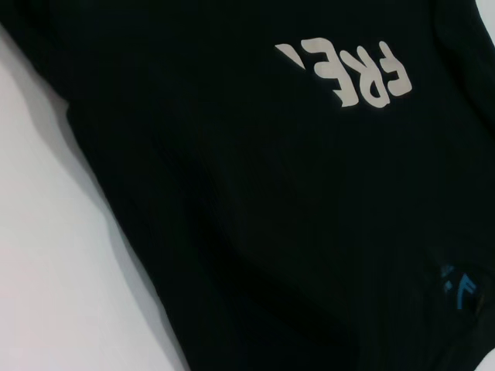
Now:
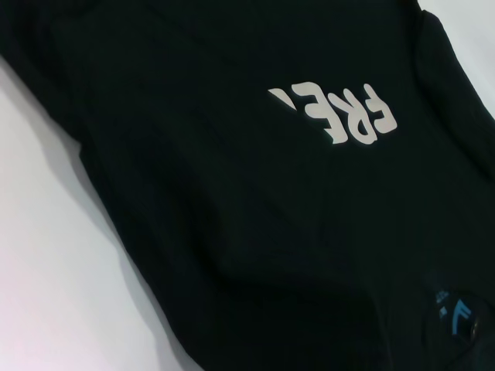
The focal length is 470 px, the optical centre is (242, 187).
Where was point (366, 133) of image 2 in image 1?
[378, 95]
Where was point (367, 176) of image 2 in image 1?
[377, 142]
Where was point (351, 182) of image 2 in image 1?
[359, 149]
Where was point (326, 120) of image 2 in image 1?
[336, 80]
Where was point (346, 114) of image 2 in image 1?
[359, 74]
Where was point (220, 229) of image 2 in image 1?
[216, 198]
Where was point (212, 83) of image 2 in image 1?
[214, 37]
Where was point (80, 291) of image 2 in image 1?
[65, 259]
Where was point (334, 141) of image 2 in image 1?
[343, 104]
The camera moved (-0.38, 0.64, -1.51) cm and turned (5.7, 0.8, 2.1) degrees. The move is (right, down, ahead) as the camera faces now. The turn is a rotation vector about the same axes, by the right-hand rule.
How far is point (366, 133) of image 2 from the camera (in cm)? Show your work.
Same point in image 1: (378, 95)
Lens distortion: small
With the camera's turn undone = (378, 95) rotated by (-5.7, -0.8, -2.1) degrees = (366, 138)
Parallax in y = 138 - 133 = 5 px, too small to triangulate
Depth ≈ 36.5 cm
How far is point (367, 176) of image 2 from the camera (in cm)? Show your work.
Same point in image 1: (377, 142)
Lens distortion: small
With the camera's turn undone = (377, 142) rotated by (-5.7, -0.8, -2.1) degrees = (368, 184)
Parallax in y = 184 - 176 = 8 px, too small to triangulate
Depth ≈ 33.8 cm
